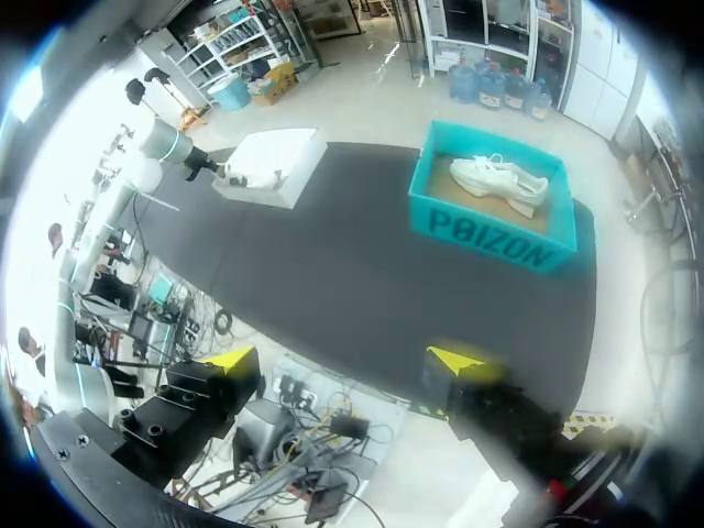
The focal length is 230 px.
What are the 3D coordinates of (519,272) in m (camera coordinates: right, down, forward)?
(0.444, 0.013, 0.467)

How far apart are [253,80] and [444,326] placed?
4.001m

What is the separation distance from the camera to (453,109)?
1642mm

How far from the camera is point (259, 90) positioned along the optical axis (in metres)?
2.282

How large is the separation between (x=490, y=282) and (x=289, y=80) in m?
3.546

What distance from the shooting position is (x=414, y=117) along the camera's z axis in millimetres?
1718

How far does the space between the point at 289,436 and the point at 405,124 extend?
7.947 feet

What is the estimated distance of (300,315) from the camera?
60.1cm

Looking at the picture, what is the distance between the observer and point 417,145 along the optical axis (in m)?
1.596

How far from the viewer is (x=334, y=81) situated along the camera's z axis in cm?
232.9

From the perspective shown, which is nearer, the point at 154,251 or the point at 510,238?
the point at 510,238

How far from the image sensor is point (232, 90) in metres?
2.538

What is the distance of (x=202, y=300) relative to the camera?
1712 mm

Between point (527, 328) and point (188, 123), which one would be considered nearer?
point (527, 328)

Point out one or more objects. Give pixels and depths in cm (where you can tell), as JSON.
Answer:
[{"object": "white box", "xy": [270, 165], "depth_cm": 69.6}, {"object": "teal box", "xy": [495, 215]}]

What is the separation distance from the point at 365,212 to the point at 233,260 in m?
0.466

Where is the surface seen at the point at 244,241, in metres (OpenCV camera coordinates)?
(-0.342, -0.088, 0.744)

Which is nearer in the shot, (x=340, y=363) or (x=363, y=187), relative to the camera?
(x=340, y=363)
